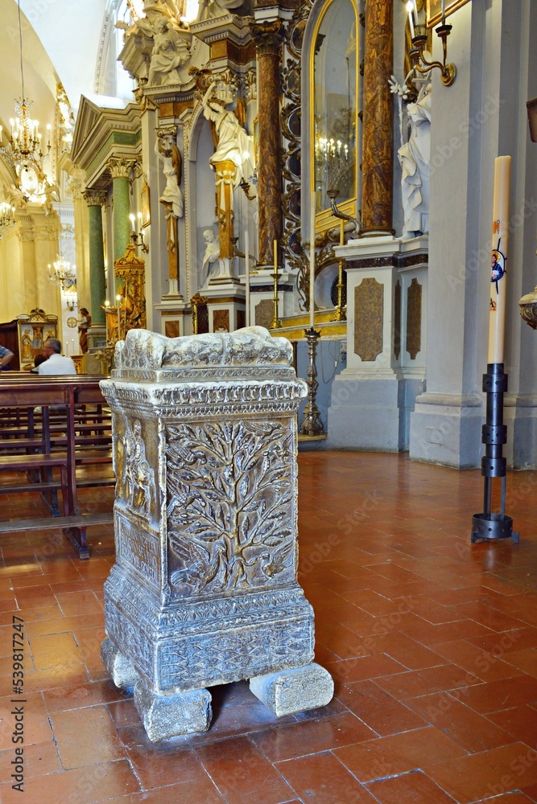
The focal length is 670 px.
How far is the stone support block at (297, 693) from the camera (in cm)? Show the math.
Opposite edges: (255, 696), (332, 678)
Physical size: about 22.6 cm
Size in the image = sqrt((332 - 255)^2 + (696 - 678)^2) = 79 px
Distance from the camera = focal length * physical size / size in the image = 670 * 22.6 / 79 = 191.7 cm
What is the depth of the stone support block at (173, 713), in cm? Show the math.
Opposite edges: (136, 709), (211, 709)
Physical size: about 20.1 cm
Size in the image = 211 - 136 = 75 px
Distance from the camera = focal length * physical size / size in the image = 670 * 20.1 / 75 = 179.6 cm
